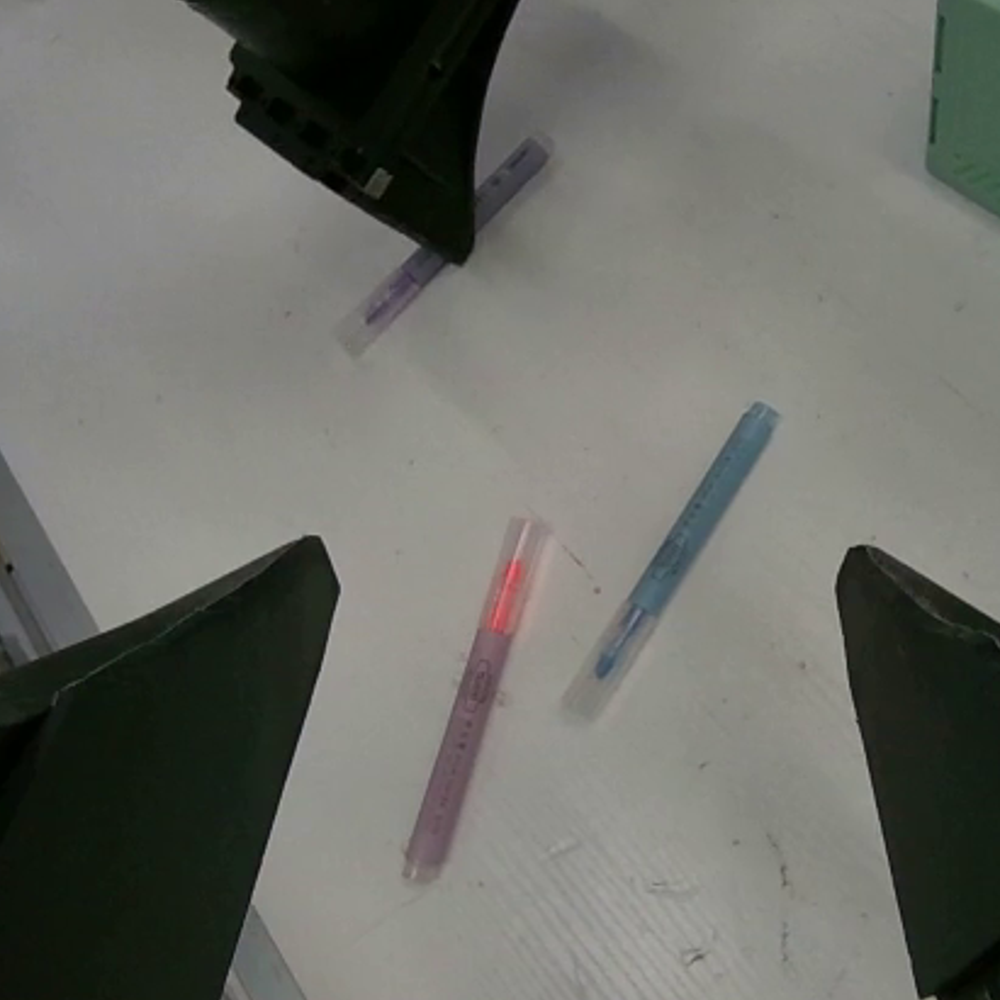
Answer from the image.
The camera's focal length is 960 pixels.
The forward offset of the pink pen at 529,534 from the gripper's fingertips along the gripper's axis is 11 cm.
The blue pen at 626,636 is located 17 cm from the end effector's fingertips.
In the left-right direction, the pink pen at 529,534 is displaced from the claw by 3 cm to the left.
